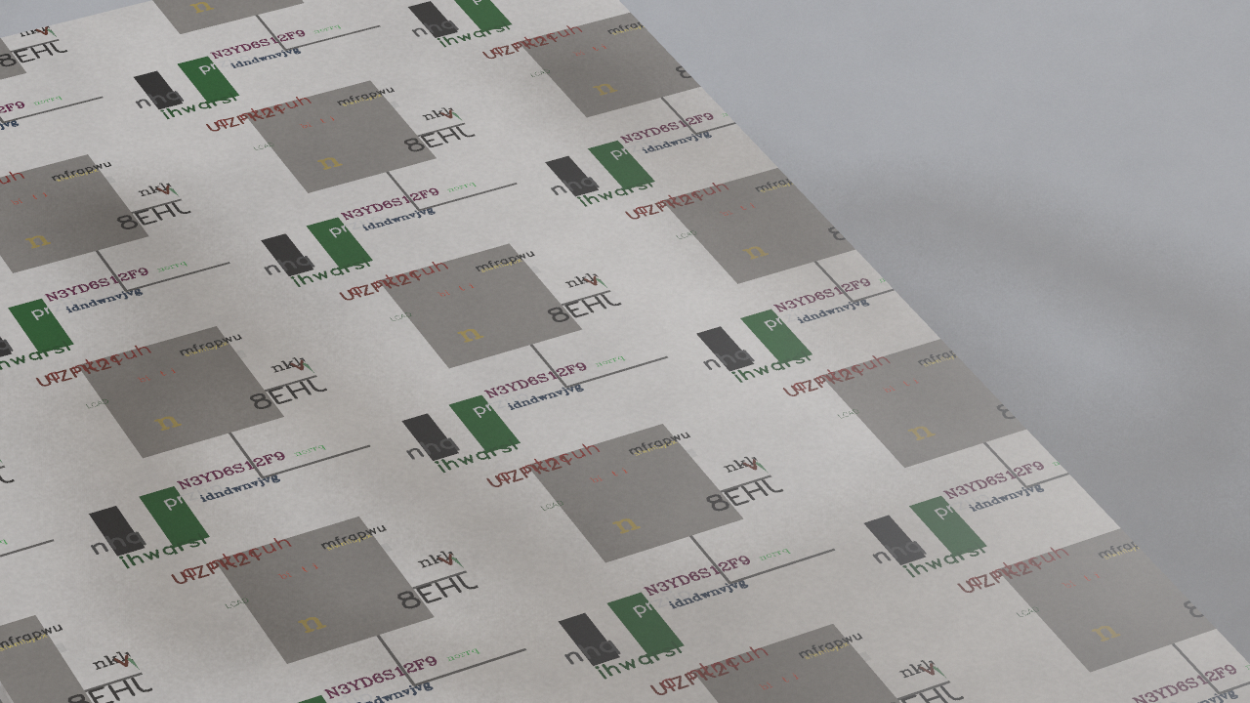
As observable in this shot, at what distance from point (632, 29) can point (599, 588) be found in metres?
0.14

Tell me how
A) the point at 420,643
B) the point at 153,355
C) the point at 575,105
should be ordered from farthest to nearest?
the point at 575,105 → the point at 153,355 → the point at 420,643

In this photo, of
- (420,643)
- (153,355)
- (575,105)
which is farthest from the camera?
(575,105)

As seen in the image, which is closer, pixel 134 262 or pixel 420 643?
pixel 420 643

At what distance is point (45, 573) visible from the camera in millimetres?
630

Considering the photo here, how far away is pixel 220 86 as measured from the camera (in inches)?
28.69

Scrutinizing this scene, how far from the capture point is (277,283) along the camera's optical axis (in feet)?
2.25

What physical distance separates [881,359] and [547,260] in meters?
0.06

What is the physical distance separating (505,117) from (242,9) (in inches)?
2.12

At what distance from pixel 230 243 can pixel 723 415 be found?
8.6cm

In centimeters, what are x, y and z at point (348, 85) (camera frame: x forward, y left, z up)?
(73.0, 4.6, 4.4)

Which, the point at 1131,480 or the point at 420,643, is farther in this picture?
the point at 1131,480

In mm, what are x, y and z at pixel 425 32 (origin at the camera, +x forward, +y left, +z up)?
(744, 34, 54)

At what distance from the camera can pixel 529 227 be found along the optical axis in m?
0.70

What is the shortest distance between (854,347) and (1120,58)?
0.11 m

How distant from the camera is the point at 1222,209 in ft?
2.40

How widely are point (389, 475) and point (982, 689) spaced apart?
0.10m

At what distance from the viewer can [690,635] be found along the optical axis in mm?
625

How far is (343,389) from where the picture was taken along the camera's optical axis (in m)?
0.67

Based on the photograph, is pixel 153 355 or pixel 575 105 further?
pixel 575 105

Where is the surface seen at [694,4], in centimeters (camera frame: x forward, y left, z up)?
(77.3, -1.2, 6.1)

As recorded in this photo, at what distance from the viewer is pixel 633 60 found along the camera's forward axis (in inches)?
29.13

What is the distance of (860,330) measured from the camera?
0.68 meters
